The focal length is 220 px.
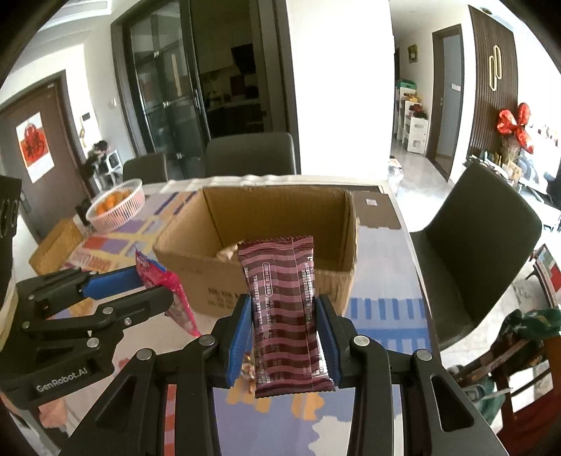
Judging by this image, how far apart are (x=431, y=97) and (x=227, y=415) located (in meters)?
3.766

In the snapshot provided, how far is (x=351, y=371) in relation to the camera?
0.207 feet

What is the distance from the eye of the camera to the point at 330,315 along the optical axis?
0.093 metres

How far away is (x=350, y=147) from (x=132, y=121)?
1896mm

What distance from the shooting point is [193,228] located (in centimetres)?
31.5

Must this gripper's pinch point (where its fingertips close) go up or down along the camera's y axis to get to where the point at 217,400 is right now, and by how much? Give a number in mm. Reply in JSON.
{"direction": "down", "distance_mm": 174}

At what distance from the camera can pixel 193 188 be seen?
687mm

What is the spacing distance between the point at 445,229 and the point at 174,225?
0.785m

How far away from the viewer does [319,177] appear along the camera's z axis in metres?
0.652

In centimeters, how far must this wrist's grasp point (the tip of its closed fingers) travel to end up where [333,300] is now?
9.1

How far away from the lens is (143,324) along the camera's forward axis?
311 mm

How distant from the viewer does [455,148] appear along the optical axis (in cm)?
174.9

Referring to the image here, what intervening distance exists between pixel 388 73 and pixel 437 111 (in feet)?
7.630

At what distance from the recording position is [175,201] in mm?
632

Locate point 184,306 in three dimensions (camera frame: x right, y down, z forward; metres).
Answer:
(-0.070, 0.046, 0.137)

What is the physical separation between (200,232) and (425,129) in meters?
3.594

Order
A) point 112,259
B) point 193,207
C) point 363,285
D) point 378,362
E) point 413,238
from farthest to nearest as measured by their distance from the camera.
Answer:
point 413,238 > point 112,259 > point 363,285 > point 193,207 > point 378,362

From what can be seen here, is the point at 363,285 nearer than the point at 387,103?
Yes

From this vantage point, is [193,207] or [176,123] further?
[176,123]

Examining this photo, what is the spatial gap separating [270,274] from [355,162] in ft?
4.589

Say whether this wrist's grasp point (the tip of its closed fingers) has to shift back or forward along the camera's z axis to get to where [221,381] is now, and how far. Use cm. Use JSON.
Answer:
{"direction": "back", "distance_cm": 6.9}

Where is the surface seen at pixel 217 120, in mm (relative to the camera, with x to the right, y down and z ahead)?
(-1101, -2035, 3099)

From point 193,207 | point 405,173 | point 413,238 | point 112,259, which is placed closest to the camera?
point 193,207

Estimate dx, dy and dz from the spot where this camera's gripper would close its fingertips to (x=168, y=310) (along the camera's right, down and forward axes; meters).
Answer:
(-0.084, 0.014, 0.006)

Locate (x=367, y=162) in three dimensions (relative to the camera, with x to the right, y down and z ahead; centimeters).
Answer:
(55.7, -52.4, 129.3)

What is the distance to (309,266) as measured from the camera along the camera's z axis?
0.124 meters

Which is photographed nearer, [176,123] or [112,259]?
[112,259]
